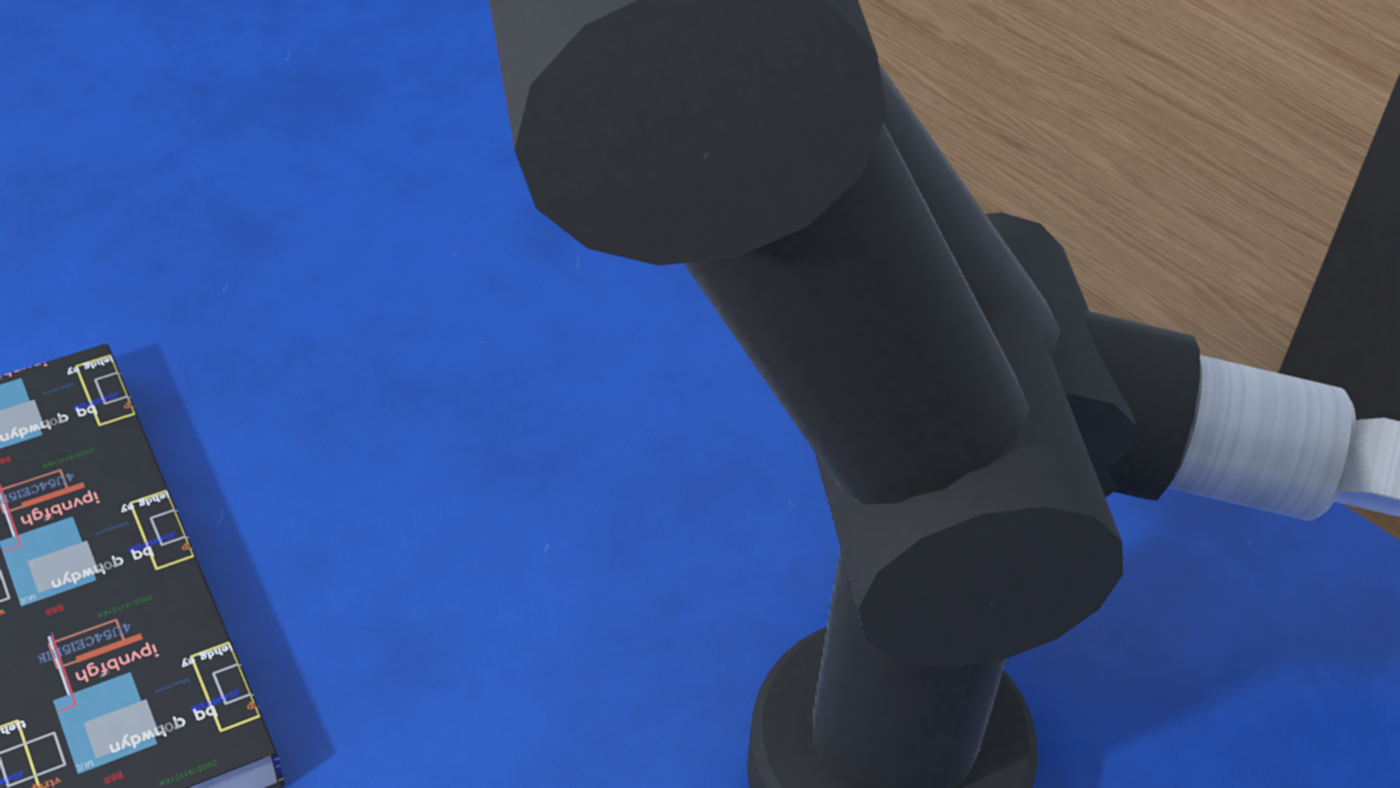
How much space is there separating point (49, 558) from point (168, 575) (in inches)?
1.97

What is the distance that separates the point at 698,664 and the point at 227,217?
1.139 feet

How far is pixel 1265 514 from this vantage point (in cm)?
88.6

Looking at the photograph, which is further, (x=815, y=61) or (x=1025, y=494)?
(x=1025, y=494)

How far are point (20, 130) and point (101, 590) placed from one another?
0.32 meters

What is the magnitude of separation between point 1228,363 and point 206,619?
0.41m

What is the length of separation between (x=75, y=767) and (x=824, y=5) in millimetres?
473

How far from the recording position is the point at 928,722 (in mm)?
697

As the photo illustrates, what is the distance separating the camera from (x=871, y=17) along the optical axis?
2.55m

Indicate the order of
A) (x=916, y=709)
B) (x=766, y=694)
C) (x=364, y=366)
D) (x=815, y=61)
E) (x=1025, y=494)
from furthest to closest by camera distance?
(x=364, y=366) → (x=766, y=694) → (x=916, y=709) → (x=1025, y=494) → (x=815, y=61)

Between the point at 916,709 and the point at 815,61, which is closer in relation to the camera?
the point at 815,61

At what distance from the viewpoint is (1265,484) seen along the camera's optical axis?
73.4 centimetres

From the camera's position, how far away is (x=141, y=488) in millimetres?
832

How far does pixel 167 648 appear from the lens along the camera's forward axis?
0.78 m

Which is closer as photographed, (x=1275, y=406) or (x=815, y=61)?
(x=815, y=61)

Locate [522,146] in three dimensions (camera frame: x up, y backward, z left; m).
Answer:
(0.055, -0.439, 0.040)

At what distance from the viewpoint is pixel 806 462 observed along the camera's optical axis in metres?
0.89

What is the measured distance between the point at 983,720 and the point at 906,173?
0.27 m

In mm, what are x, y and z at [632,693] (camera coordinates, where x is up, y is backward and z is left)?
(-123, -810, 28)

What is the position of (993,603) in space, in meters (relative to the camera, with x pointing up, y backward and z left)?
(-0.066, -0.618, -0.092)

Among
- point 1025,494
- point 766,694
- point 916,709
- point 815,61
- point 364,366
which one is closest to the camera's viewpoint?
point 815,61

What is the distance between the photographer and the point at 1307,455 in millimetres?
728

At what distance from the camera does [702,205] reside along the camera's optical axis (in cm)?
46.3
